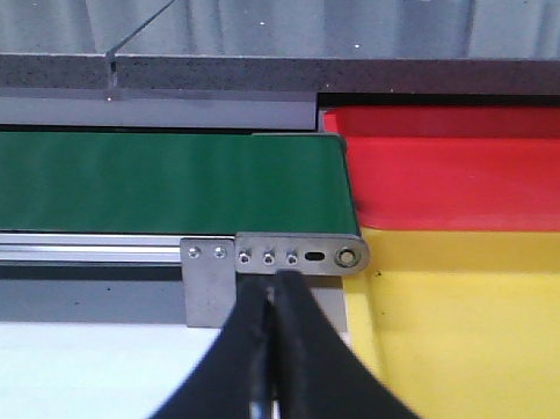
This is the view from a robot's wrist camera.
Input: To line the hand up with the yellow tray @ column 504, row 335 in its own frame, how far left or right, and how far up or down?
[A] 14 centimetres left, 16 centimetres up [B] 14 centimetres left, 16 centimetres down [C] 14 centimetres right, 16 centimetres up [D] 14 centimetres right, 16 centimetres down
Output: D
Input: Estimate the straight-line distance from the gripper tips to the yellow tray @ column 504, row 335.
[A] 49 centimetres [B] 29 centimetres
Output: B
